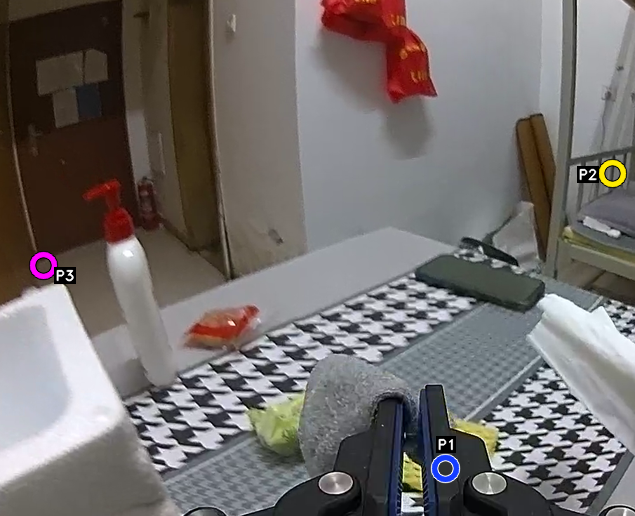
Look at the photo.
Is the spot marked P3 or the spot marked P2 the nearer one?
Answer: the spot marked P2
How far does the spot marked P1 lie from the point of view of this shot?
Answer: about 8 cm
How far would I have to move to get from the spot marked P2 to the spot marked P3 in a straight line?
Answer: about 400 cm
